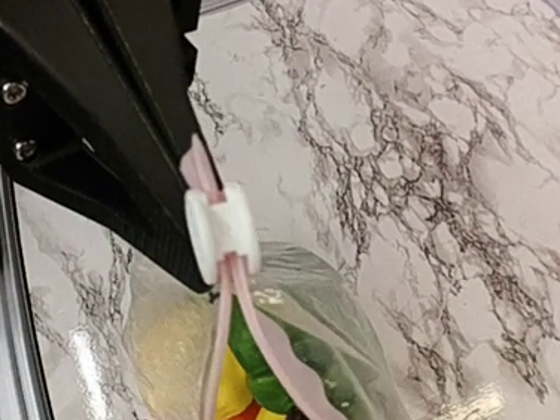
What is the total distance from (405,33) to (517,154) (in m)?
0.197

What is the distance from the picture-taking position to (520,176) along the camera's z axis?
47.3 cm

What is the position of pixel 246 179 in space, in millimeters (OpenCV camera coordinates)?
(-32, -29, 488)

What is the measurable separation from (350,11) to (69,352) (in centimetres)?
49.3

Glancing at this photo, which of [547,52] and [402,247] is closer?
[402,247]

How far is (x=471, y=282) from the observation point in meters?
0.427

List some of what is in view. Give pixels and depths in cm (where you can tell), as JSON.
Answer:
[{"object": "pink zipper", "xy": [212, 382]}, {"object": "slider", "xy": [222, 230], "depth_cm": 9.0}]

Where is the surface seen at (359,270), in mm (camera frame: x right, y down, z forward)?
(69, 52, 438)

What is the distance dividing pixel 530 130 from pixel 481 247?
15.4 cm

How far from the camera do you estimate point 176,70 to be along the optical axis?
10.0 cm

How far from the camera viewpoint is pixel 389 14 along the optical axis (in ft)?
1.939

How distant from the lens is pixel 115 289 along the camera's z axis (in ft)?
1.440

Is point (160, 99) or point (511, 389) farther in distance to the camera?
point (511, 389)

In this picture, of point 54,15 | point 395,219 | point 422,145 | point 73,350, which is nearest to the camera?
point 54,15

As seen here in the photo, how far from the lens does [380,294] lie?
427 millimetres

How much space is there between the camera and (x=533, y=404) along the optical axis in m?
0.372

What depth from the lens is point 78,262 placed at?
452 mm

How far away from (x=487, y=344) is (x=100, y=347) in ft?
1.074
